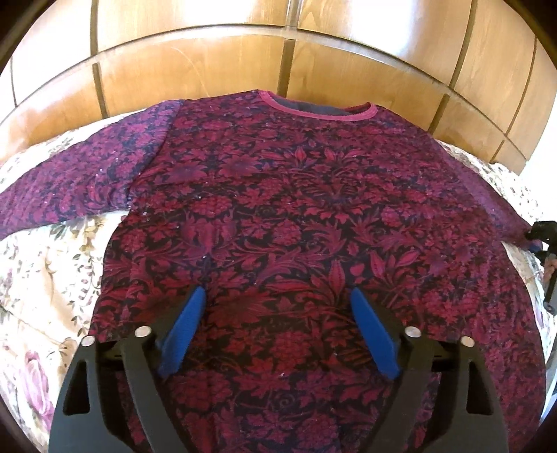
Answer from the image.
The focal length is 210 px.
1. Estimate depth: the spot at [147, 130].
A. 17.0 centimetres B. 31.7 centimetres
A
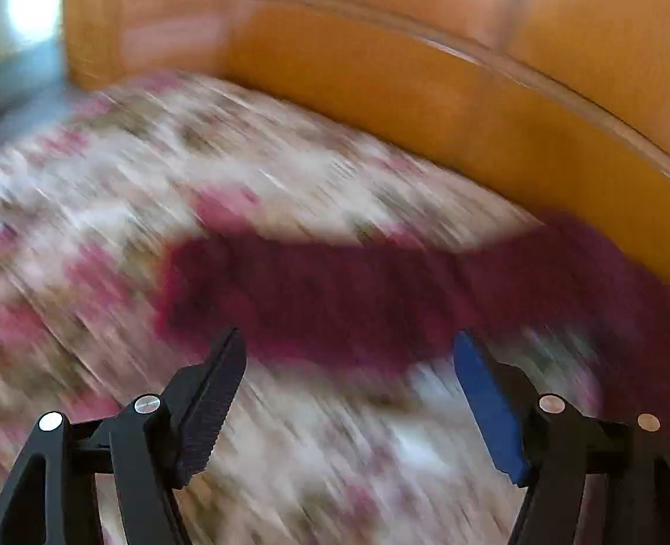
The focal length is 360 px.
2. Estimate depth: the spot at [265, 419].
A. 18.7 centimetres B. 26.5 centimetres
A
